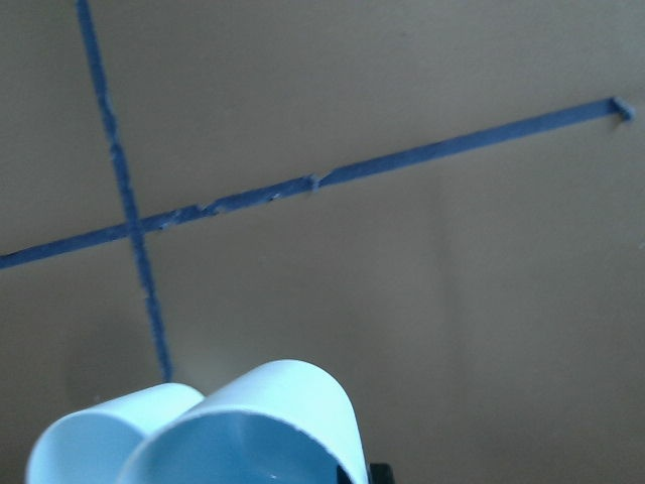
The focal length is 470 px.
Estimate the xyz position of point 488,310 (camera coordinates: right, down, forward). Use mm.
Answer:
(99, 42, 281)

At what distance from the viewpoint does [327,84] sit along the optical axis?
0.296 m

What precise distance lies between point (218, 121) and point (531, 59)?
198 millimetres

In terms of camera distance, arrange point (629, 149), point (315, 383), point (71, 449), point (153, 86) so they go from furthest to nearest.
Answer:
point (153, 86) > point (629, 149) > point (71, 449) > point (315, 383)

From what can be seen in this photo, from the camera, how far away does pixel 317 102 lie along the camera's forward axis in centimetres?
29.7

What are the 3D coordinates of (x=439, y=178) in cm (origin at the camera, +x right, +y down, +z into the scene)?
(7.1, -3.8, 28.5)

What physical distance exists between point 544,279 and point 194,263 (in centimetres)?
21.9

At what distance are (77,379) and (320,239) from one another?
19.5cm

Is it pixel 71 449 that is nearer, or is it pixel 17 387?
pixel 71 449

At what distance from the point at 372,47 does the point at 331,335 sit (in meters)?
0.182

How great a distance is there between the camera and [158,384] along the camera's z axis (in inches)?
12.24

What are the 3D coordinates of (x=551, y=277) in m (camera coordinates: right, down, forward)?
(0.135, 0.022, 0.276)

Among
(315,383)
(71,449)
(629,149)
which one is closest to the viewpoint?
(315,383)

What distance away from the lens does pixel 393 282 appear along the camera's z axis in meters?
0.289

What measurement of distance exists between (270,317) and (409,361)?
9.2cm

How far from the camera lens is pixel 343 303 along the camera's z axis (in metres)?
0.293

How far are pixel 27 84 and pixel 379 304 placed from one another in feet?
0.945

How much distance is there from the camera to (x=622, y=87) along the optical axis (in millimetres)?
270

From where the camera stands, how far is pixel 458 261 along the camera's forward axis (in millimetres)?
283

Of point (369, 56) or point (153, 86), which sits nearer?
point (369, 56)

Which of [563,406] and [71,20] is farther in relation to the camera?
[71,20]

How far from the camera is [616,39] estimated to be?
0.271m

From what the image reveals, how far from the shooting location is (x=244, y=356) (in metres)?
0.303
